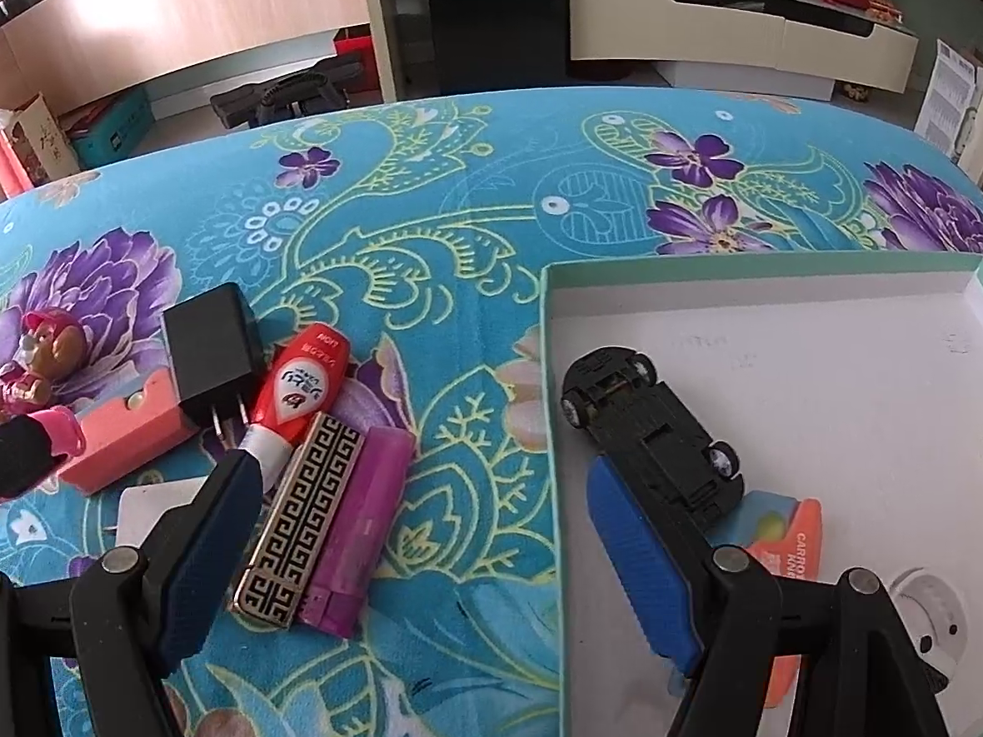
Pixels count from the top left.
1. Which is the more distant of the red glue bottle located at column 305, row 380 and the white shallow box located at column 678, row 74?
the white shallow box
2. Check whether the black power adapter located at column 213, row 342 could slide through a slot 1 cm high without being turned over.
No.
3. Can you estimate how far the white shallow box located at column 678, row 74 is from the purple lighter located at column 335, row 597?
About 149.6 cm, straight-line.
